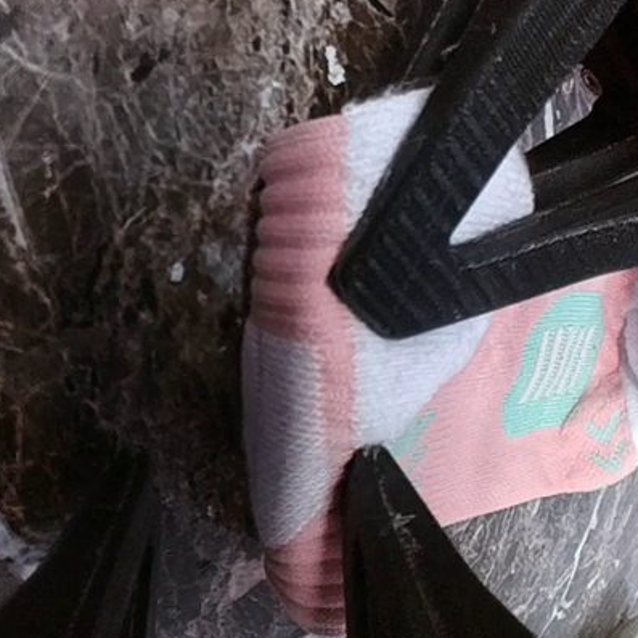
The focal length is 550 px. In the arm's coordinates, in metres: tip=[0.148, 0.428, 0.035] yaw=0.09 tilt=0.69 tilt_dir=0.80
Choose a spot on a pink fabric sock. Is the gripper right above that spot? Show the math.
Pink fabric sock: pixel (540, 397)
Going straight down, the gripper lands at: (185, 415)
Offset right in the picture ≈ 0.106 m
Offset up in the picture ≈ -0.018 m (as if seen from straight overhead; perspective puts the point's pixel above the landing spot)
Picture right, in the arm's axes = (cos(yaw), sin(yaw)) = (cos(0.09), sin(0.09)) = (0.996, 0.090)
Picture up, in the arm's axes = (-sin(yaw), cos(yaw)) = (-0.090, 0.996)
Move = offset right × picture right + offset up × picture up = 0.106 × (0.996, 0.090) + (-0.018) × (-0.090, 0.996) = (0.107, -0.008) m
Target = tip + move = (0.148, 0.428) + (0.107, -0.008) = (0.255, 0.420) m
Length of the move = √(0.107² + (-0.008)²) = 0.107 m
Lined up (within 0.02 m)? 0.107 ≥ 0.02, so no
